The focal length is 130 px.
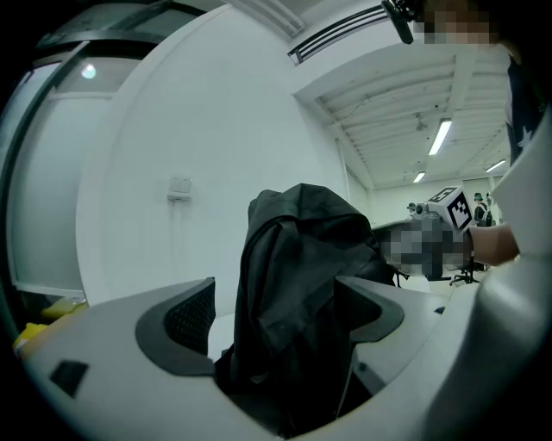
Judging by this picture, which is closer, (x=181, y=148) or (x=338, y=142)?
(x=181, y=148)

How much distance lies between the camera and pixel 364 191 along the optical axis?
13.921 ft

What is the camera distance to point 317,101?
120.0 centimetres

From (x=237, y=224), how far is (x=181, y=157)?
14.20 inches

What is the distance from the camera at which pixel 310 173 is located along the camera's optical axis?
1.079 meters

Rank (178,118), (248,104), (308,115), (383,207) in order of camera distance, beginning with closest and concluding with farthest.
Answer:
(178,118)
(248,104)
(308,115)
(383,207)

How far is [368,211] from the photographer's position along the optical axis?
172.06 inches

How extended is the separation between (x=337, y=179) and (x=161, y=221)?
5.960ft

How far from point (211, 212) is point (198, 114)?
0.458 m

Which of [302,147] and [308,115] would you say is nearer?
[302,147]

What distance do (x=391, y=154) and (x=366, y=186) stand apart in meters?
2.075

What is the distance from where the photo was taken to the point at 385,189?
4182 millimetres

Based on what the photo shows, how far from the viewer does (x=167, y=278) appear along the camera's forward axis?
0.348m

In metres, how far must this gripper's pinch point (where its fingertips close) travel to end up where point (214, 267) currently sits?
0.468

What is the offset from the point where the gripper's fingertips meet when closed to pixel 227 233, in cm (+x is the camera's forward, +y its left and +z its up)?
(41.8, 22.0, -0.8)

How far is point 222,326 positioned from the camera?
0.359m

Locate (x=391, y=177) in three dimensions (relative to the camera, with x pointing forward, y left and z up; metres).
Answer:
(3.771, -4.189, 1.539)

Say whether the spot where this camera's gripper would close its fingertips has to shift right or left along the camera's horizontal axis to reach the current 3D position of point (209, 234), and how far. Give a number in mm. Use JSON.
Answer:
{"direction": "left", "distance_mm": 275}

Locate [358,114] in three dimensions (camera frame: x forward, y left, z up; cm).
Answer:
(142.8, -119.8, 155.2)

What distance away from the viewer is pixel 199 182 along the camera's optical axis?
458 mm

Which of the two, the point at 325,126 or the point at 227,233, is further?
the point at 325,126

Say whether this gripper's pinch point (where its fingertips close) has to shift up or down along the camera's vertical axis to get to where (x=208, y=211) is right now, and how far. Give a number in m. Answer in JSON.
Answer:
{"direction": "up", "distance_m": 0.085}

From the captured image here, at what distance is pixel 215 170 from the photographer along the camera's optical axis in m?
0.505

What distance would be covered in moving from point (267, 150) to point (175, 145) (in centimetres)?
50.2

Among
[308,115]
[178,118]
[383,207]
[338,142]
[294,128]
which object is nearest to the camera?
[178,118]

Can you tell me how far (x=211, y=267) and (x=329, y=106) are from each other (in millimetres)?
2162

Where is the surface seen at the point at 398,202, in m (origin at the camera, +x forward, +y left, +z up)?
(3.734, -4.413, 0.611)
